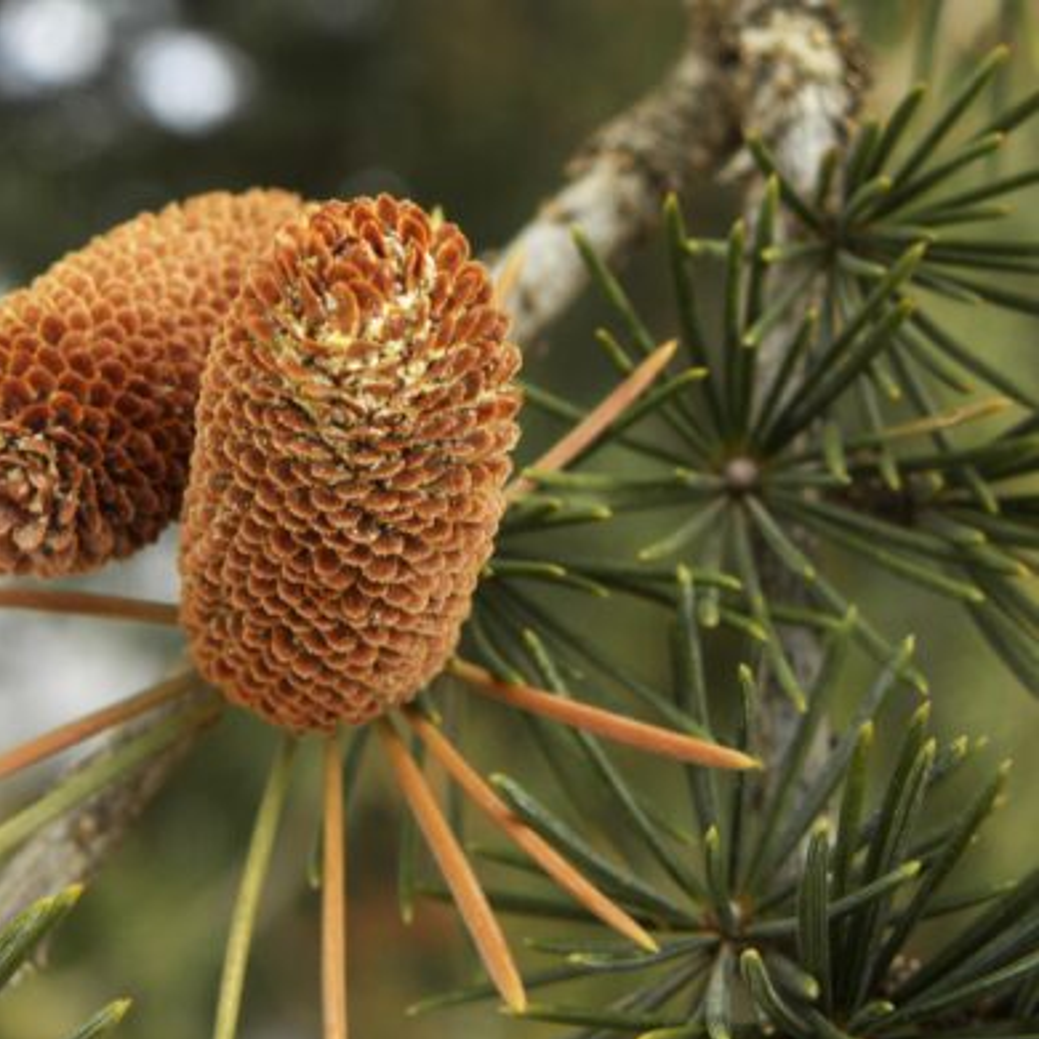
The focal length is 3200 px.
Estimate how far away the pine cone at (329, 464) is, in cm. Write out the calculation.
Endpoints: (399, 199), (302, 732)
True size ≈ 2.6 cm
Size in pixels = √((399 − 302)² + (732 − 199)²) = 542 px
Distance = focal length × true size / size in pixels = 3200 × 2.6 / 542 = 15.4 cm
